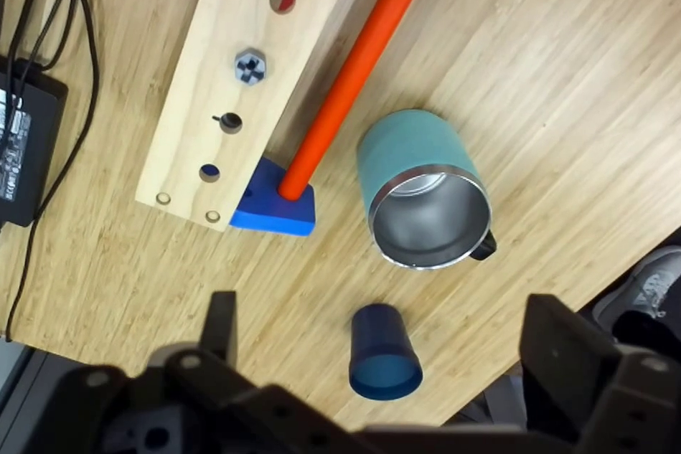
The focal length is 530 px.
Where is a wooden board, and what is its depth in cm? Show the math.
Location: (235, 25)
Opposite edges: (177, 63), (281, 113)
Apparent size = √((281 - 177)² + (113 - 63)²) = 115 px
Actual size ≈ 6.9 cm
Depth = focal length × actual size / apparent size = 530 × 6.9 / 115 = 31.8 cm
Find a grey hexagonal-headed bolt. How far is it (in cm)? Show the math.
Location: (251, 59)
Opposite edges: (250, 49), (250, 84)
Apparent size = 84 - 49 = 35 px
Actual size ≈ 2.0 cm
Depth = focal length × actual size / apparent size = 530 × 2.0 / 35 = 30.3 cm
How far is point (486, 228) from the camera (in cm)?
38.5
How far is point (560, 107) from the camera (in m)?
0.443
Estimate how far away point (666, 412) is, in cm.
9.2
